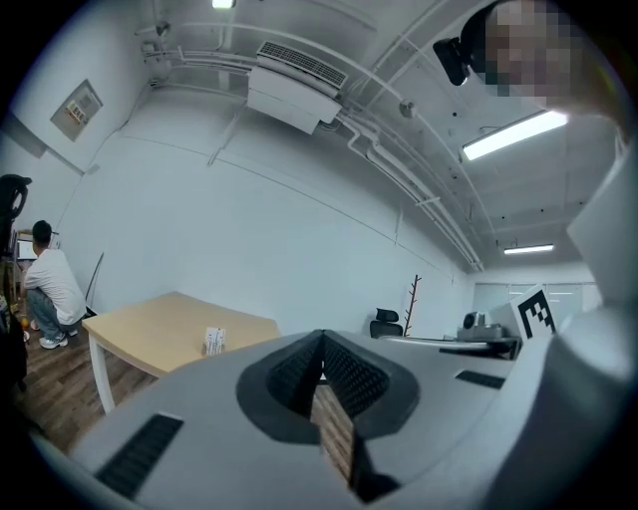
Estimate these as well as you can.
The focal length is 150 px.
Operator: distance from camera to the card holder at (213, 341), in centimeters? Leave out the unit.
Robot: 56.3
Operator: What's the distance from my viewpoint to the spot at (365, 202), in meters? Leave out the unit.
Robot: 1.894
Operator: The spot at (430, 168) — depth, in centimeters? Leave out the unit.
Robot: 165.7
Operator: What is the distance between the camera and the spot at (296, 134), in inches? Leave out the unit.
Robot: 62.0
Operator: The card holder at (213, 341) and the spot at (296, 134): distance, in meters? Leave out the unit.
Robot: 2.173
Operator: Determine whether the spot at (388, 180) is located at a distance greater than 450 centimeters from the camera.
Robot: No.
